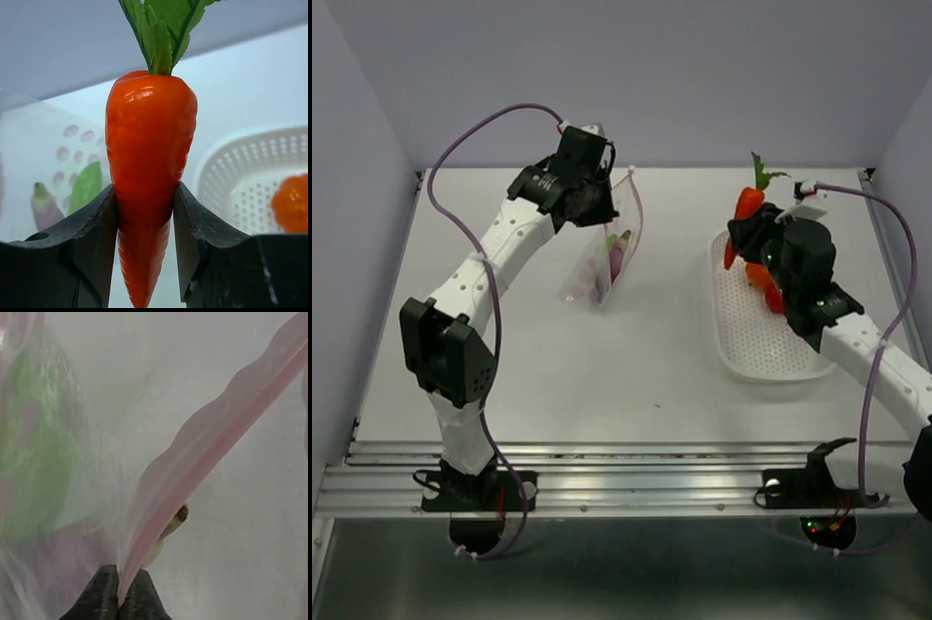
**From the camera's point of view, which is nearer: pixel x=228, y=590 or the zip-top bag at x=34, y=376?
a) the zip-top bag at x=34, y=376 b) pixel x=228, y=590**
a

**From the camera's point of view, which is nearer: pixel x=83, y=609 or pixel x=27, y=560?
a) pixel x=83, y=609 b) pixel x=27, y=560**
a

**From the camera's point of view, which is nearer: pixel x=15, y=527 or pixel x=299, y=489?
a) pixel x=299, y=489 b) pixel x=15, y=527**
b

